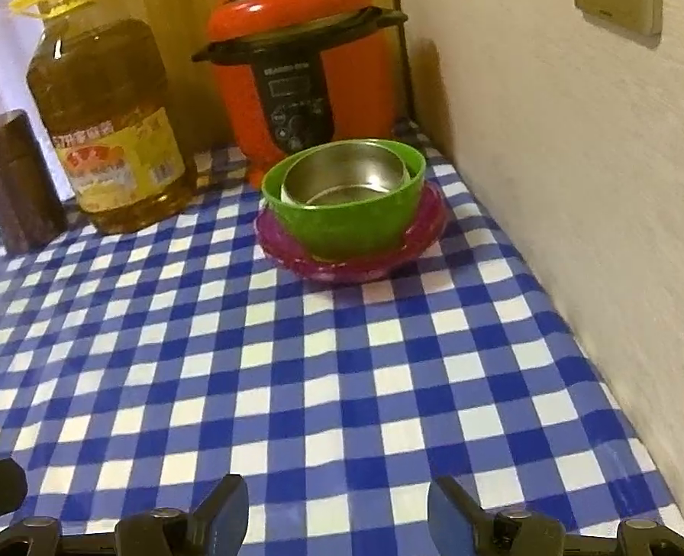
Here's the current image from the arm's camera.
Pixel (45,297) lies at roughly 630 millimeters from the camera.
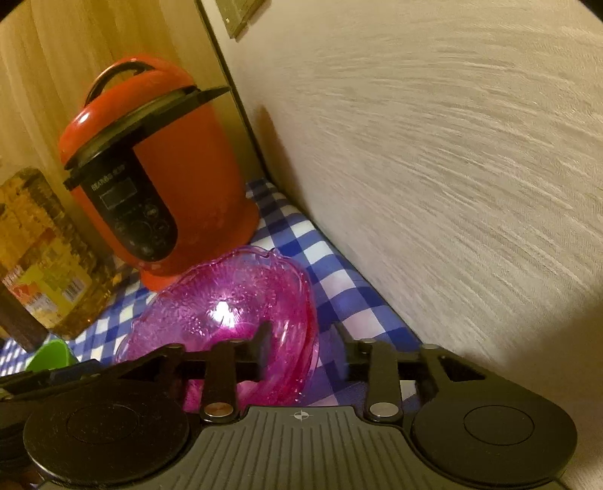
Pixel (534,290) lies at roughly 74 millimeters from the camera.
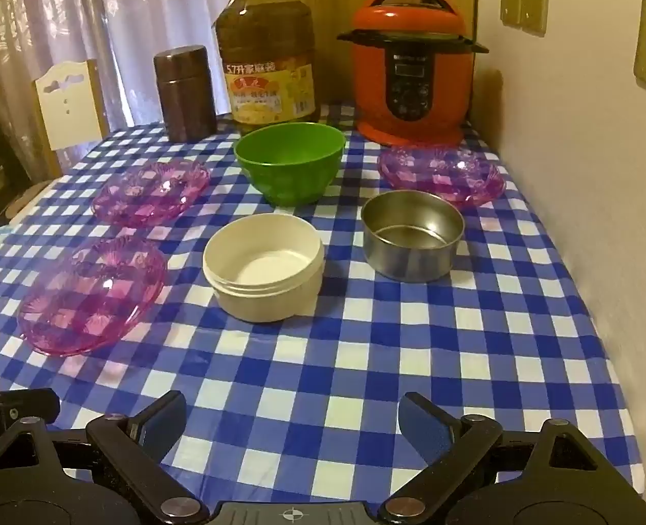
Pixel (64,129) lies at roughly 1359 millimeters from the camera.
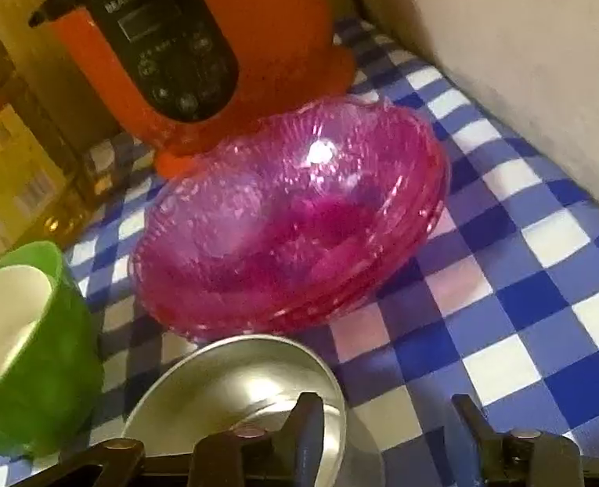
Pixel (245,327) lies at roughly 260 millimeters from the camera.
